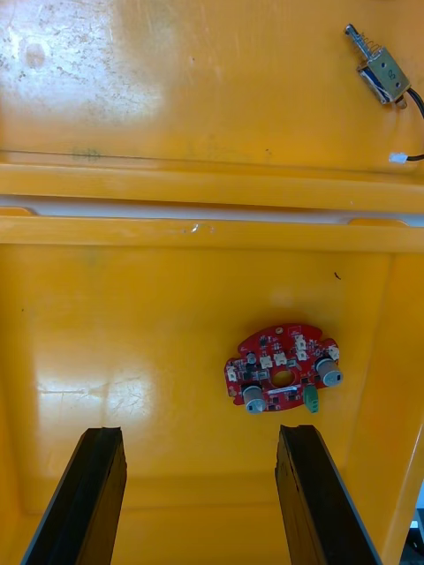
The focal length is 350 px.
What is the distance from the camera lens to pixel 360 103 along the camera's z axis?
22.6 cm

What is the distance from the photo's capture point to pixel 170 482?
31.6cm

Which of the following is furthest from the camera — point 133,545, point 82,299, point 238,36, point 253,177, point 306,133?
point 133,545

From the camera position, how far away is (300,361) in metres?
0.270

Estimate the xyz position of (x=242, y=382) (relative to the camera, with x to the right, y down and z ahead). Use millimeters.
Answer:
(31, 87, 276)

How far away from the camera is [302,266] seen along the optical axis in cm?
25.7

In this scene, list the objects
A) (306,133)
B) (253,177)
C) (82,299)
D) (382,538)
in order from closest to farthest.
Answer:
1. (253,177)
2. (306,133)
3. (82,299)
4. (382,538)

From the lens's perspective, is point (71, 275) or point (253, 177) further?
point (71, 275)

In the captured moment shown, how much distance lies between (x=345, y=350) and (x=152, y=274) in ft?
0.556

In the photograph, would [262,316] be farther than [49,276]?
Yes

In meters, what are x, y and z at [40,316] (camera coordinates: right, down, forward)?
(-0.120, 0.031, 0.254)

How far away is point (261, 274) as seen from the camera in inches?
10.10

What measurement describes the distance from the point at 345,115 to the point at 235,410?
0.793ft

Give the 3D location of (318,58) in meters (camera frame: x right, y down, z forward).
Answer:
(0.072, -0.136, 0.216)

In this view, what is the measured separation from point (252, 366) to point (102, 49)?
0.237 meters

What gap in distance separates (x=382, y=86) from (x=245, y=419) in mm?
267

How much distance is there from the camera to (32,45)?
0.202 metres

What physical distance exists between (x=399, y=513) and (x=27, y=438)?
306 millimetres

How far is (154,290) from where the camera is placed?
25.4 cm

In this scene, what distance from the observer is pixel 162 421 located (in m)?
0.293

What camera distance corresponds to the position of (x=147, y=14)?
0.202 m

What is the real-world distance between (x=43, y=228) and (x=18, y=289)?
0.097m
